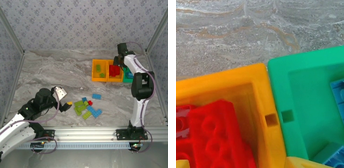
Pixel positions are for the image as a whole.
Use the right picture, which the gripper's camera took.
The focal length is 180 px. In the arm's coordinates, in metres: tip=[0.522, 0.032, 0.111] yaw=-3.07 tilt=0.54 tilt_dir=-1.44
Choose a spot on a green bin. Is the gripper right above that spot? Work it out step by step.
Green bin: pixel (318, 56)
Going straight down, the gripper lands at: (238, 149)
Gap right in the image ≈ 0.049 m
Gap up in the image ≈ 0.061 m
Image right, in the arm's axes = (cos(yaw), sin(yaw)) = (cos(-3.07), sin(-3.07)) = (-0.997, -0.072)
Image up, in the arm's axes = (-sin(yaw), cos(yaw)) = (0.072, -0.997)
Move = gap right · image right + gap up · image up = 0.049 · (-0.997, -0.072) + 0.061 · (0.072, -0.997) = (-0.044, -0.064) m
Goal = tip + move = (0.522, 0.032) + (-0.044, -0.064) = (0.478, -0.032) m
Distance to move = √((-0.044)² + (-0.064)²) = 0.078 m
Lined up (within 0.02 m)? 0.078 ≥ 0.02, so no
